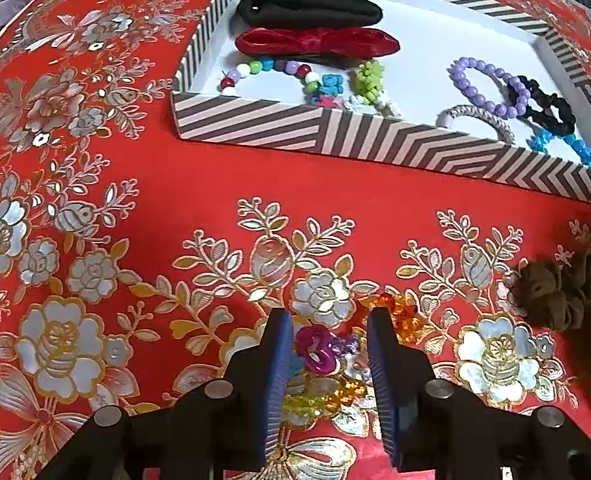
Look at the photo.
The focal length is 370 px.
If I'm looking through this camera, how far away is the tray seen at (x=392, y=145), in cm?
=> 18.9 centimetres
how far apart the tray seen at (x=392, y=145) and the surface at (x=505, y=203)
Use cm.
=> 8.7 centimetres
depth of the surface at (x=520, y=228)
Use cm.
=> 19.8 centimetres
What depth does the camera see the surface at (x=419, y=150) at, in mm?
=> 190 millimetres
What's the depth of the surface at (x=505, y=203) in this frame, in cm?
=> 20.5 centimetres
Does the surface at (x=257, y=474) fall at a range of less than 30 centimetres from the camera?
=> yep
